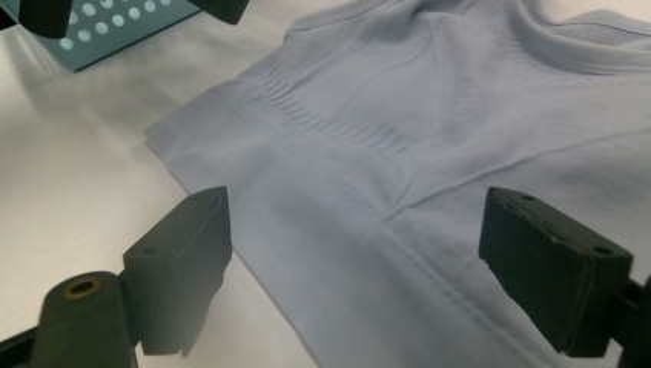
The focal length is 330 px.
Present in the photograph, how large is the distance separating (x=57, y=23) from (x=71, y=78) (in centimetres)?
9.5

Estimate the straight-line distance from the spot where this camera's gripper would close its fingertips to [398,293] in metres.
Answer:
0.055

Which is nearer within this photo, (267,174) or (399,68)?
(267,174)

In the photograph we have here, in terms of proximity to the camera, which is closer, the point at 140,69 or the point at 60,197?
the point at 60,197

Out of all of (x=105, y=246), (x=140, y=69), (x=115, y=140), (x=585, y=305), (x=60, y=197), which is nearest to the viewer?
(x=585, y=305)

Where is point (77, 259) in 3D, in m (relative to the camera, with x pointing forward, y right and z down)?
(0.174, -0.130, 0.040)

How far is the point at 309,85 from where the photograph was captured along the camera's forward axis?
0.234m

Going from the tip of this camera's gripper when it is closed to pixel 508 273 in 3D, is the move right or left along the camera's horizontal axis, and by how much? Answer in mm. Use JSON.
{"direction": "right", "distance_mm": 38}

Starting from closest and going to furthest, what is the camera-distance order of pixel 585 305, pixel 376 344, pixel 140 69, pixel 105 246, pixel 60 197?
1. pixel 585 305
2. pixel 376 344
3. pixel 105 246
4. pixel 60 197
5. pixel 140 69

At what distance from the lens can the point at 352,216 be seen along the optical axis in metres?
0.167

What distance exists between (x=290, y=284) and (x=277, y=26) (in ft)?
0.752

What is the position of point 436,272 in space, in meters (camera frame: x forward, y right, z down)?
(0.145, 0.049, 0.039)

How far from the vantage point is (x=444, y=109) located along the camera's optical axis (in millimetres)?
201

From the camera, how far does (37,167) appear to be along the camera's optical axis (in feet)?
0.726

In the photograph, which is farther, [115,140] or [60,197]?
[115,140]

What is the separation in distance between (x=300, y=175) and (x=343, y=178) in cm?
2.4

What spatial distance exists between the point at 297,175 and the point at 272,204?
0.022 m

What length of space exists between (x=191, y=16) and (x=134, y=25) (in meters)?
0.052

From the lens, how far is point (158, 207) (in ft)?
0.612

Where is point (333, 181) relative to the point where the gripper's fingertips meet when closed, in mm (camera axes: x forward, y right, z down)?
(69, -4, -7)

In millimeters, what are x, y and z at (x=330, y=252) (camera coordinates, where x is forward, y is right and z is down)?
(157, 3, 33)

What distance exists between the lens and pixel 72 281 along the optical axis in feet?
0.206

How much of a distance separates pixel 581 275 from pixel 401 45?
0.211 metres

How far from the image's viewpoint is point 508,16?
22.2 centimetres

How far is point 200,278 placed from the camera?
3.03 inches

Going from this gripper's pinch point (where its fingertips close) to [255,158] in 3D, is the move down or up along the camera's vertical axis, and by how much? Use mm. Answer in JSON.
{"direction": "up", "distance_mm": 21}

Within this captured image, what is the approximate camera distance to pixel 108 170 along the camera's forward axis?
0.689 ft
